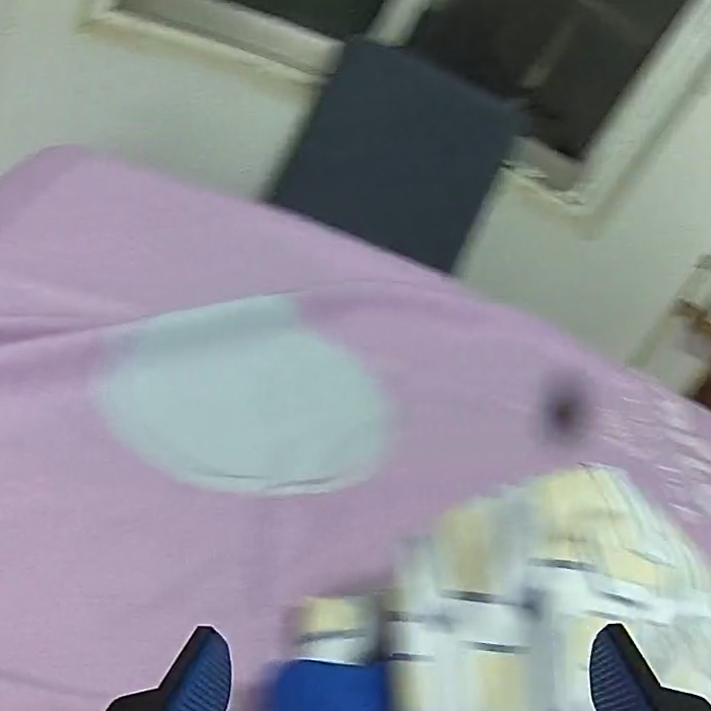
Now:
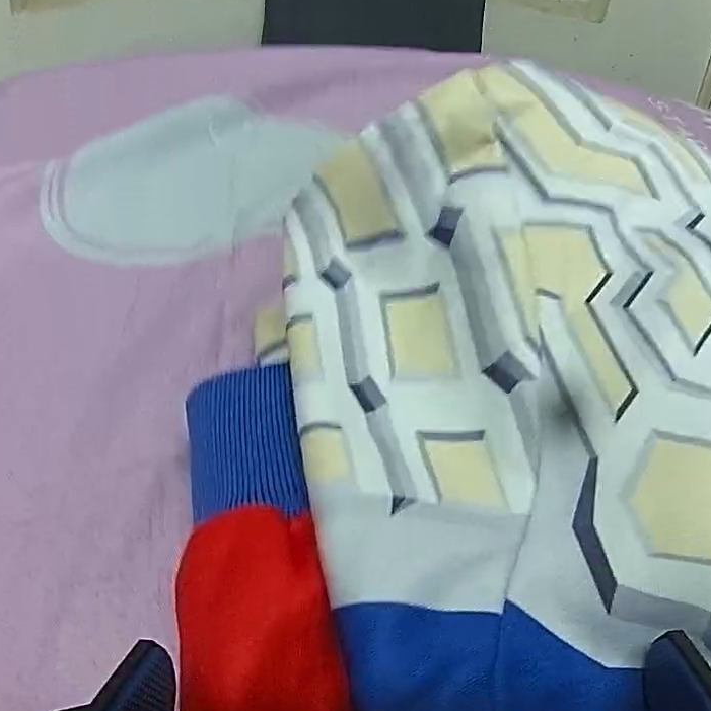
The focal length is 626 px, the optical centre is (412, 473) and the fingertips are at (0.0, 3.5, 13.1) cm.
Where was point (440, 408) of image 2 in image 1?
out of view
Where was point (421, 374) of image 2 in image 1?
out of view
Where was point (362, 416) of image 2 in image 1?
out of view
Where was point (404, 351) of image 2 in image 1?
[483, 694]
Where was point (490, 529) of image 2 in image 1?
out of view
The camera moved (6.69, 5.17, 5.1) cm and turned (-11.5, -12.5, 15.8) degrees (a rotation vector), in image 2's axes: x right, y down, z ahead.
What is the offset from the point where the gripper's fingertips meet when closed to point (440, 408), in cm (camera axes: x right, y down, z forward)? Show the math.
Same point in image 1: out of view, so can't triangulate
Estimated depth ≈ 12.7 cm
Right of the camera = (x − centre x) × depth / focal length = (440 − 412) × 12.7 / 626 = 0.6 cm
Down from the camera = (y − centre y) × depth / focal length = (408 − 473) × 12.7 / 626 = -1.3 cm
Offset = (right, down, depth) − fingertips = (0.6, -1.3, 12.7) − (0.0, 3.5, 13.1) = (0.6, -4.8, -0.4) cm
Is that point where the fingertips would close? no
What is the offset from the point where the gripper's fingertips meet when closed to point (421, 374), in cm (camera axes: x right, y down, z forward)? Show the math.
Same point in image 1: out of view, so can't triangulate
Estimated depth ≈ 13.1 cm
Right of the camera = (x − centre x) × depth / focal length = (421 − 412) × 13.1 / 626 = 0.2 cm
Down from the camera = (y − centre y) × depth / focal length = (374 − 473) × 13.1 / 626 = -2.1 cm
Offset = (right, down, depth) − fingertips = (0.2, -2.1, 13.1) − (0.0, 3.5, 13.1) = (0.2, -5.6, 0.0) cm
Is that point where the fingertips would close? no
